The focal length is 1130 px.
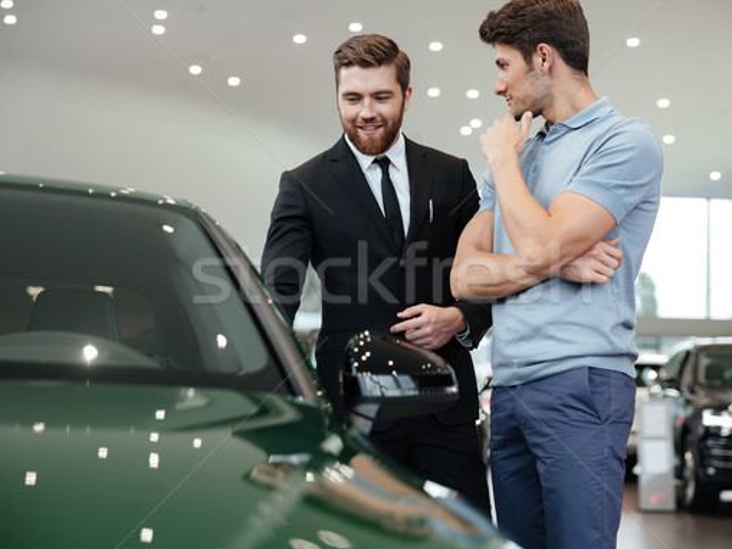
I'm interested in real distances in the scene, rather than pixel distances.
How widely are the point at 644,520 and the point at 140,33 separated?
7024 mm

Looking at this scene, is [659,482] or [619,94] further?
[619,94]

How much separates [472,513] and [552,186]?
1121 millimetres

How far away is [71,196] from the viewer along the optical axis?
2.22 m

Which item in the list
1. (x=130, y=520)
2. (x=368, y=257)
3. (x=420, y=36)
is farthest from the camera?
(x=420, y=36)

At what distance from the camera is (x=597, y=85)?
1388 cm

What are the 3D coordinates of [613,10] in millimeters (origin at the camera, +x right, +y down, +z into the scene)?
(2426, -2589, 10988)

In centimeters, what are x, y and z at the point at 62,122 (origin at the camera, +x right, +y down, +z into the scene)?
(-358, -179, 1338)

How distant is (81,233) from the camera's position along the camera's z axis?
84.6 inches

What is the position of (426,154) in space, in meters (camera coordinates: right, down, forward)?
(0.16, -0.33, 3.07)

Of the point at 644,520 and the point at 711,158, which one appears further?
the point at 711,158

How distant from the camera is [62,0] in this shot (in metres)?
10.8

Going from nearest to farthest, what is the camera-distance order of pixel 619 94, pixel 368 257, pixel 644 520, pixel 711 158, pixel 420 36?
pixel 368 257, pixel 644 520, pixel 420 36, pixel 619 94, pixel 711 158

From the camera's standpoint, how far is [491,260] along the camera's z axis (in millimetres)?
2397

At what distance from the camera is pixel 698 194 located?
23.0 meters

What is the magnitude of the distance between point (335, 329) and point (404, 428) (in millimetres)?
318

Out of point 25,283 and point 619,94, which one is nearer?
point 25,283

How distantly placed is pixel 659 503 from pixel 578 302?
800 centimetres

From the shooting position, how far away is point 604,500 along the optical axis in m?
2.20

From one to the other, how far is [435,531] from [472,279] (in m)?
1.18

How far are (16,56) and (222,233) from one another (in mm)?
11130

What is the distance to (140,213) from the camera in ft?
7.28

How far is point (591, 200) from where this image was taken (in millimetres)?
2256
